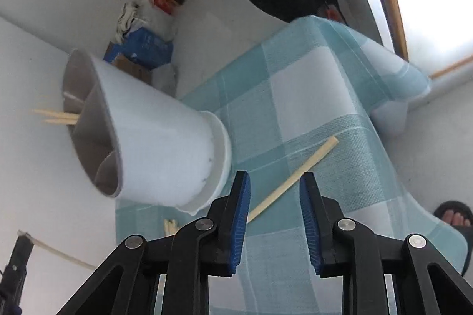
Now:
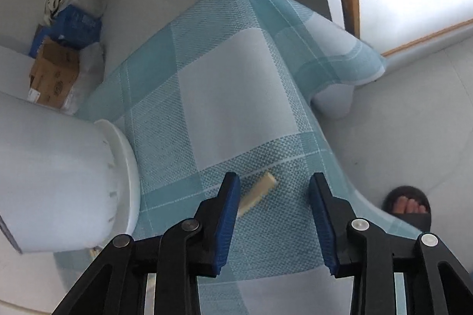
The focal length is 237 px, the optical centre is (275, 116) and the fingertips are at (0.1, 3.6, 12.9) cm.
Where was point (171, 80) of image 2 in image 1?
[263, 83]
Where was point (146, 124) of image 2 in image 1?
[240, 114]
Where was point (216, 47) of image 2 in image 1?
[298, 60]
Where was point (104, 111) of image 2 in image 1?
[201, 108]
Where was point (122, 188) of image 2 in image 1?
[216, 159]
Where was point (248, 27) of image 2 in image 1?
[320, 46]
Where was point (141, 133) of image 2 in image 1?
[236, 120]
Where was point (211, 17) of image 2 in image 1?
[293, 39]
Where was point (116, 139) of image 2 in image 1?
[216, 124]
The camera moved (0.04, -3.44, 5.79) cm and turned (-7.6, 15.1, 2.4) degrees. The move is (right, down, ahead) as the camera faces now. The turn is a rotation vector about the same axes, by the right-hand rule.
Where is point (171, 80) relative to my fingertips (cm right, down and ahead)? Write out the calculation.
In image 1: (263, 83)
Lens distortion: small
Corrected for the turn = (263, 83) rotated by (7.6, -15.1, -2.4) degrees = (194, 49)
Parallax in y = 49 - 80 = -31 px
Pixels from centre = 49 - 116 = -67 px
Depth = (focal length × move down - pixels from centre × move ahead) / parallax = (237 × (-3.44) - (-67) × 5.79) / (-31) = (-815.28 - (-387.93)) / (-31) = -427.35 / (-31) = 13.8 cm
Right of the camera ≈ -6.6 cm
Down from the camera ≈ -2.3 cm
From the fingertips = (right, down, depth) - fingertips = (-6.6, -2.3, 13.8) - (0.1, 3.6, 12.9) = (-6.7, -5.9, 0.9) cm
Between the fingers? no
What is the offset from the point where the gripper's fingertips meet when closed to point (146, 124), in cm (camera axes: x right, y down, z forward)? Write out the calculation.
In image 1: (240, 114)
Lens distortion: large, but it has little effect on this depth
Corrected for the turn = (240, 114) rotated by (7.6, -15.1, -2.4) degrees = (170, 84)
Parallax in y = 84 - 124 = -40 px
Pixels from centre = 84 - 116 = -32 px
Depth = (focal length × move down - pixels from centre × move ahead) / parallax = (237 × (-3.44) - (-32) × 5.79) / (-40) = (-815.28 - (-185.28)) / (-40) = -630 / (-40) = 15.8 cm
Right of the camera ≈ -9.7 cm
Down from the camera ≈ 0.6 cm
From the fingertips = (right, down, depth) - fingertips = (-9.7, 0.6, 15.8) - (0.1, 3.6, 12.9) = (-9.8, -3.0, 2.9) cm
Between the fingers? no
